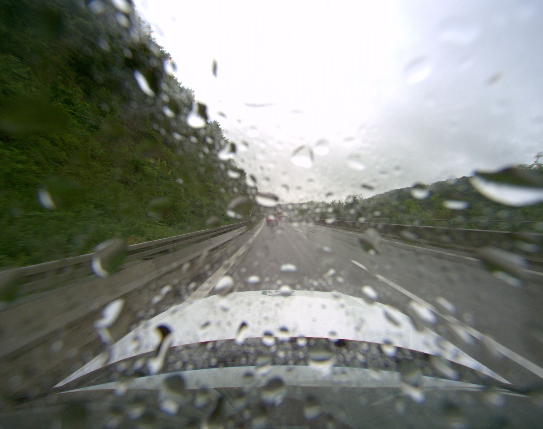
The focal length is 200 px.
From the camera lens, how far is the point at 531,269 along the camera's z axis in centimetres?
535

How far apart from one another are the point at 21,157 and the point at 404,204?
36.8 meters

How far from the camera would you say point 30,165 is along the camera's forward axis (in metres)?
6.08

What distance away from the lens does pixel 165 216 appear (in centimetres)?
1059

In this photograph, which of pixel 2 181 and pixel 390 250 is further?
pixel 390 250

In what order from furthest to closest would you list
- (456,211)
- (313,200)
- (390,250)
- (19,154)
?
(313,200) > (456,211) > (390,250) > (19,154)

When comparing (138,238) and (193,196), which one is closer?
(138,238)

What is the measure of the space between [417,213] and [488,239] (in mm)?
17683

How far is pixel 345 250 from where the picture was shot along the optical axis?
8.73 m

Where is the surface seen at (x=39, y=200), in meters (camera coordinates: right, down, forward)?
(-6.56, -0.35, 5.65)

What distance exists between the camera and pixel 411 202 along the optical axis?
25.1 meters

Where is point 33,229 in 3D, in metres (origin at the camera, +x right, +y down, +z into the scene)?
(-5.19, 0.35, 4.36)

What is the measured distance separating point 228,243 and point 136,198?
5.30 meters

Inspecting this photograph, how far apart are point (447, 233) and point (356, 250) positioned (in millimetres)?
4864

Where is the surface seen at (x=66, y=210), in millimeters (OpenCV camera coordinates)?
(-6100, -80, 5942)

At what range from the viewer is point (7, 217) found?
455 cm

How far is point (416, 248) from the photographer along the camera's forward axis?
29.5 ft

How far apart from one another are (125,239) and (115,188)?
3.36 meters

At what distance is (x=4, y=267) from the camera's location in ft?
10.8

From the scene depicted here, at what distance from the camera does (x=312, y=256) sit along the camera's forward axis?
7.51 m

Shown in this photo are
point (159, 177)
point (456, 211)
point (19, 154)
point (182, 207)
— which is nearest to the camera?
point (19, 154)

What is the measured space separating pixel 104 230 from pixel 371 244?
10713 mm

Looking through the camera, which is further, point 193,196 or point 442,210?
point 442,210
